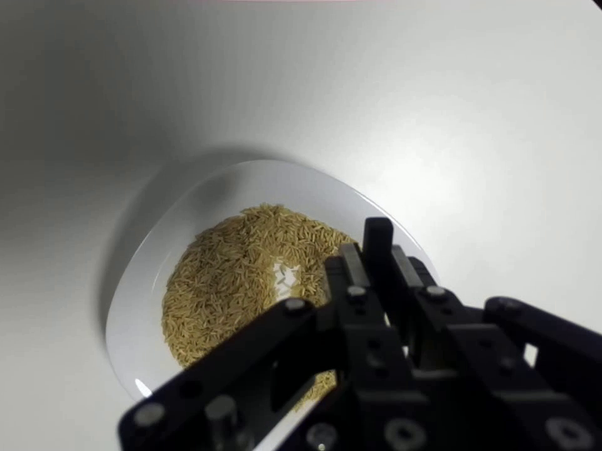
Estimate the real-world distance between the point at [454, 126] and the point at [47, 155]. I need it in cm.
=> roughly 28 centimetres
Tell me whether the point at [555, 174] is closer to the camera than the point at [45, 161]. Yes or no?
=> no
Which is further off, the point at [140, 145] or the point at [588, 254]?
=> the point at [588, 254]
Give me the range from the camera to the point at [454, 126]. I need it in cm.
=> roughly 31 centimetres
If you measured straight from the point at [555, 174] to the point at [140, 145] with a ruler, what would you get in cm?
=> roughly 31 centimetres
